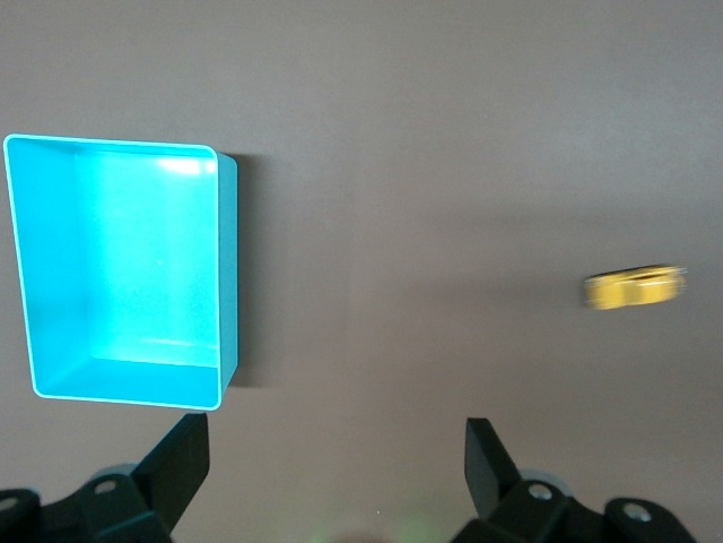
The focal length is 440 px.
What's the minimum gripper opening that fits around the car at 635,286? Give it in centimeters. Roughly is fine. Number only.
5
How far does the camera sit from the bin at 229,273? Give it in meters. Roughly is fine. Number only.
0.58
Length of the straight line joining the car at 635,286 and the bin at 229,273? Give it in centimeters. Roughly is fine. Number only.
54
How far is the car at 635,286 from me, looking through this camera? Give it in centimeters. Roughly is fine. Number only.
59
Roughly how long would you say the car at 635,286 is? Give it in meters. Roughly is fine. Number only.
0.14
